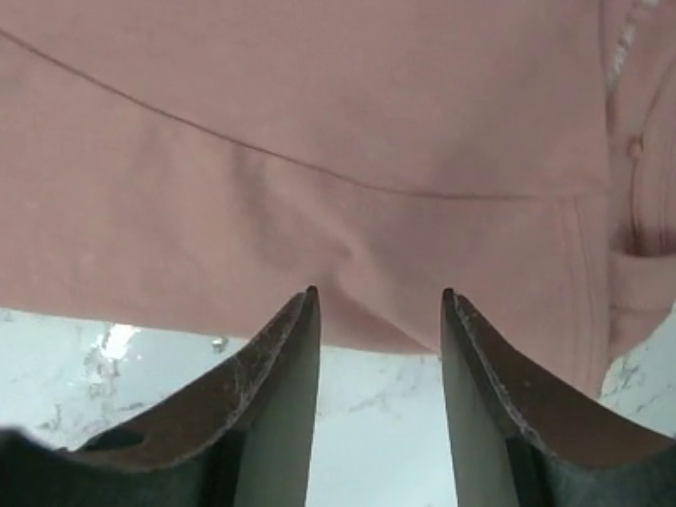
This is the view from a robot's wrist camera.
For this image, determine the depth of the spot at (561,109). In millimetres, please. 213
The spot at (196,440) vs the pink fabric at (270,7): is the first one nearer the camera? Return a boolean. true
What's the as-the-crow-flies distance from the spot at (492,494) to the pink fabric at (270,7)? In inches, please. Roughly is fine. 6
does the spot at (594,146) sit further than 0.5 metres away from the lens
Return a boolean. false
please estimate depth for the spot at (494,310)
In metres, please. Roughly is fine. 0.24
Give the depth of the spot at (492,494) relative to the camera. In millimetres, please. 79
